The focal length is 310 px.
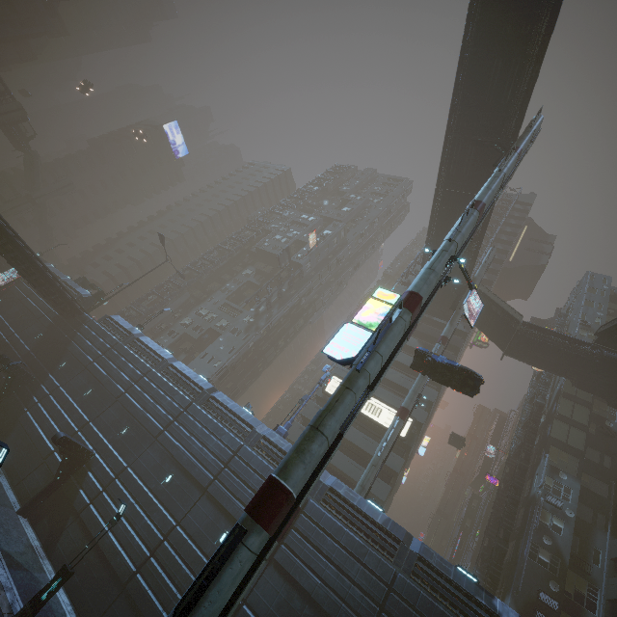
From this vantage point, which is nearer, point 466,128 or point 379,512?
point 379,512

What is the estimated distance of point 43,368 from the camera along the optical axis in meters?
29.7

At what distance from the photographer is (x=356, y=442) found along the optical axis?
32875 millimetres

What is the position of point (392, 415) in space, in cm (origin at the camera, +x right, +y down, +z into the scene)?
(925, 1168, 3381)

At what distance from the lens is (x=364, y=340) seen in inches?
500

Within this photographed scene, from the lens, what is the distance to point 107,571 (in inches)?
719

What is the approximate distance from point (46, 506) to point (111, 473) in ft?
14.2

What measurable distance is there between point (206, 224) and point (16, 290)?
147ft

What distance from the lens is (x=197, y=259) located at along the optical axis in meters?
60.8

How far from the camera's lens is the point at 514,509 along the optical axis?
2812cm

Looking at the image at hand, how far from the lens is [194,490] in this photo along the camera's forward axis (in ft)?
68.3

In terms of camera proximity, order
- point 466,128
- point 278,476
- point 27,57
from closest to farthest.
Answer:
1. point 278,476
2. point 466,128
3. point 27,57

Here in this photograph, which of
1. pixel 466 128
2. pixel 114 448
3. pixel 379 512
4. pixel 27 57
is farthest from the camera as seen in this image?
pixel 27 57

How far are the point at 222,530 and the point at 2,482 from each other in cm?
1672

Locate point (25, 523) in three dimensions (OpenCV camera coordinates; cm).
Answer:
(-1840, 1401, 2006)

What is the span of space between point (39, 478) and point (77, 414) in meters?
4.86

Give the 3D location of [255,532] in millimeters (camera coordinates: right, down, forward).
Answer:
(-1349, 5756, 7922)

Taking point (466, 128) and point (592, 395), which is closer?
point (466, 128)

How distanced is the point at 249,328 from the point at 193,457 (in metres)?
28.6

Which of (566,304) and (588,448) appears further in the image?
(566,304)

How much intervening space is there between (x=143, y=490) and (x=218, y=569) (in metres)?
17.6

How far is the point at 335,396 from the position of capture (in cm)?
1034

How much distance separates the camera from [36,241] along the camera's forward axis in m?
76.2
